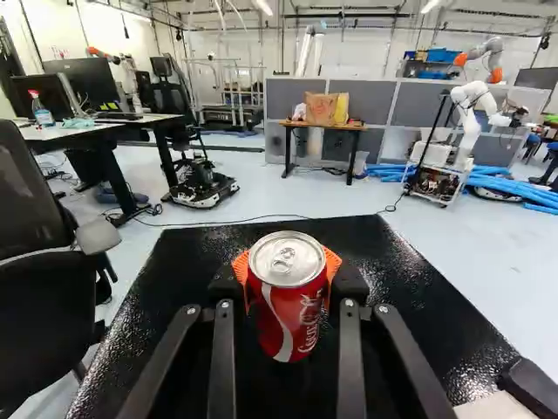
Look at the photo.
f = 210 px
Between the surface at (402, 345) and the surface at (350, 281), the distance is 0.045 m.
From the viewpoint of this photo, the surface at (89, 30) is 5.101 m away.
In camera coordinates, the surface at (112, 235) has a depth of 0.624 m.
The straight-line distance between the surface at (89, 30) and the surface at (80, 277) is 8.051 m.
A straight line from the surface at (112, 235) to the surface at (232, 153) would be 3.520 m long.
From where the picture was taken, the surface at (291, 376) is about 0.205 m away.
Relative to the surface at (402, 345), the surface at (350, 281) is further back by 0.037 m.
